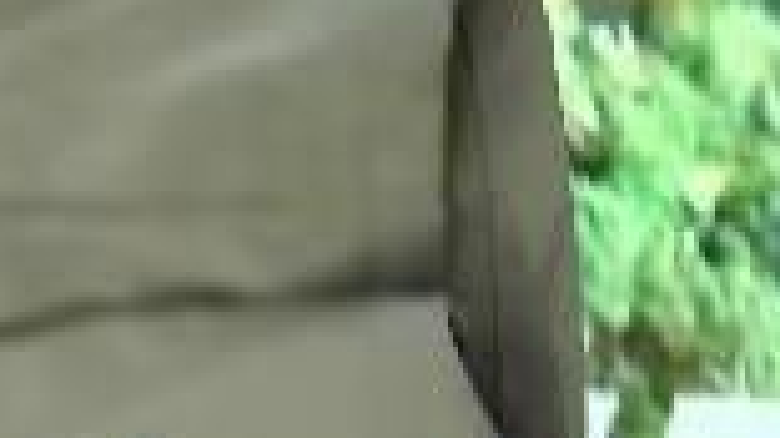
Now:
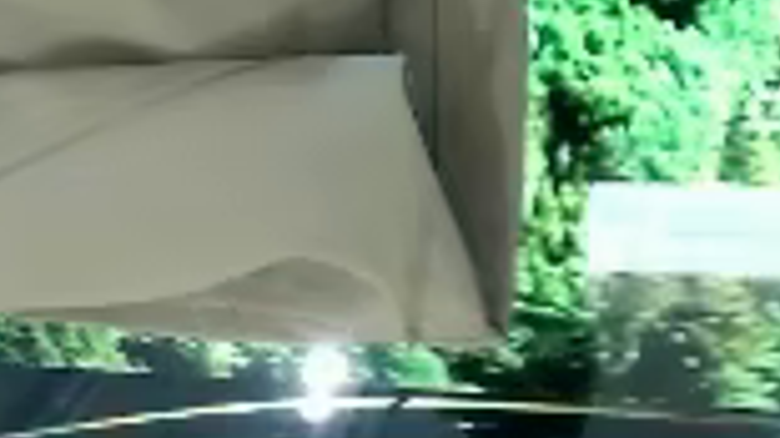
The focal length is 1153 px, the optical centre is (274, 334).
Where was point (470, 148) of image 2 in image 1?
[532, 375]
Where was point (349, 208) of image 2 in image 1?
[418, 433]
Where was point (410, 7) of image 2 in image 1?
[470, 249]
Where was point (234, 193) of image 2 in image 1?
[310, 419]
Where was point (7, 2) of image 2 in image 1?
[108, 250]
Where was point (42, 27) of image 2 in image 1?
[139, 271]
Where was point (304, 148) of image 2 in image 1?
[374, 378]
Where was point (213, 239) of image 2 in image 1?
out of view
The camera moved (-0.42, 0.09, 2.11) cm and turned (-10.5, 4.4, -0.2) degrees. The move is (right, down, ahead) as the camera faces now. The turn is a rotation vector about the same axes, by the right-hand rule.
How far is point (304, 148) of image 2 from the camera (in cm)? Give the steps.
Same point in image 1: (374, 378)
Lens distortion: small
Without the rotation = (374, 378) rotated by (10.5, -4.4, 0.2) degrees = (286, 166)
Disparity in x = 286 - 304 = -18 px
Pixels from centre = 286 - 274 = 12 px
Depth = (focal length * move right - pixels from centre * move ahead) / disparity = (1153 * (-0.42) - 12 * 2.11) / (-18) = (-484.26 - 25.32) / (-18) = -509.58 / (-18) = 28.3 cm
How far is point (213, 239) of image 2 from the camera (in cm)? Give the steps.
Same point in image 1: out of view, so can't triangulate
Estimated depth: about 30.0 cm
